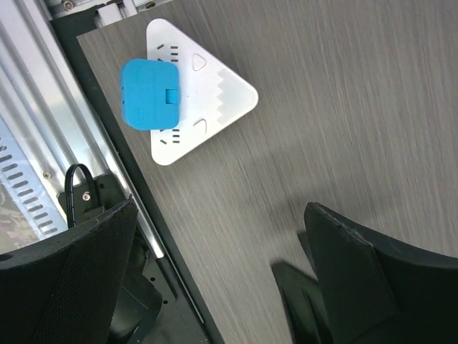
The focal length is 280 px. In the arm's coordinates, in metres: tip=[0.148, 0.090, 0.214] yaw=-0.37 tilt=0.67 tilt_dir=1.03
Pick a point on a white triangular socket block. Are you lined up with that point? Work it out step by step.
White triangular socket block: pixel (215, 97)
Where the gripper would land if lowered straight down: (201, 152)
Offset right in the image ≈ 0.013 m
Offset up in the image ≈ 0.064 m
Image right, in the arm's axes = (cos(yaw), sin(yaw)) = (cos(-0.37), sin(-0.37)) = (0.932, -0.362)
Image up, in the arm's axes = (-sin(yaw), cos(yaw)) = (0.362, 0.932)
Move = offset right × image right + offset up × image up = 0.013 × (0.932, -0.362) + 0.064 × (0.362, 0.932) = (0.035, 0.055) m
Goal = tip + move = (0.148, 0.090) + (0.035, 0.055) = (0.183, 0.145) m
Distance to move = √(0.035² + 0.055²) = 0.065 m
Lined up (within 0.02 m)? 0.065 ≥ 0.02, so no
